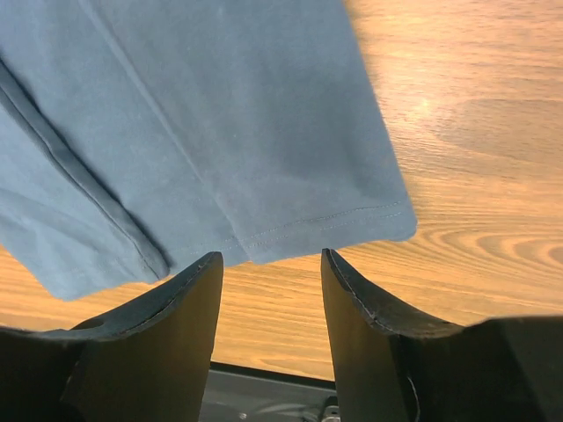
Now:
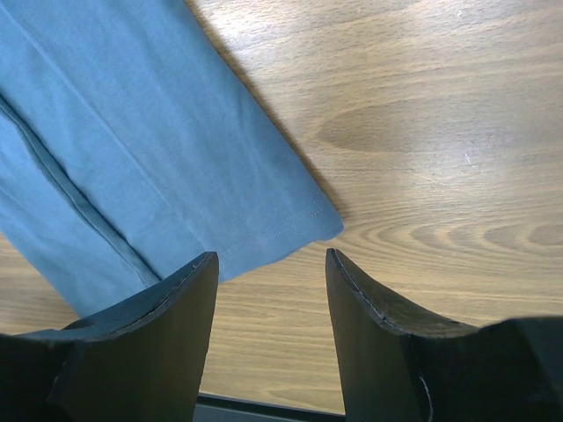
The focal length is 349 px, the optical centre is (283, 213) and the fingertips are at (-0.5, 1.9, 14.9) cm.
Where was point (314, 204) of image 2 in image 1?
[399, 204]
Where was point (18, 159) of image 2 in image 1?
out of view
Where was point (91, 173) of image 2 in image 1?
[79, 111]
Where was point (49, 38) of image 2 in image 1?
out of view
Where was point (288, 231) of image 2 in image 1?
[352, 225]
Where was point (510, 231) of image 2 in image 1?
out of view
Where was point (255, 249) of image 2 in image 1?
[300, 236]
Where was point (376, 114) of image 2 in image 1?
[503, 110]
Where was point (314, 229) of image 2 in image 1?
[386, 229]
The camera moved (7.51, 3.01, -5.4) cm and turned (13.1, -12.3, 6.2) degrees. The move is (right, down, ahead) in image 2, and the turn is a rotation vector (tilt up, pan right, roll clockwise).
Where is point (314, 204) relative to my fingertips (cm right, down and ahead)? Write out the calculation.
Same point in image 1: (399, 204)
Lens distortion: small
Corrected for the turn = (399, 204) rotated by (-13.1, 12.3, -6.2) degrees = (496, 270)
Parallax in x = 496 - 314 = 182 px
Pixels from centre = 496 - 283 = 213 px
Depth = (focal length · move right - pixels from centre · move ahead) / parallax = (349 · 7.51 - 213 · (-5.4)) / 182 = (2620.99 - (-1150.2)) / 182 = 3771.19 / 182 = 20.7 cm
Right of the camera = (x - centre x) · depth / focal length = (314 - 283) · 20.7 / 349 = 1.8 cm
Down from the camera = (y - centre y) · depth / focal length = (204 - 213) · 20.7 / 349 = -0.5 cm
From the fingertips = (right, down, depth) - fingertips = (1.8, -0.5, 20.7) - (-0.5, 1.9, 14.9) = (2.3, -2.4, 5.8) cm
Between the fingers? no
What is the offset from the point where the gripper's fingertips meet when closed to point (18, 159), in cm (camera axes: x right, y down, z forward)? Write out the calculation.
Same point in image 1: out of view, so can't triangulate
Estimated depth ≈ 25.3 cm
Right of the camera ≈ -19.5 cm
Down from the camera ≈ -4.0 cm
From the fingertips = (right, down, depth) - fingertips = (-19.5, -4.0, 25.3) - (-0.5, 1.9, 14.9) = (-19.0, -5.9, 10.4) cm
Between the fingers? no
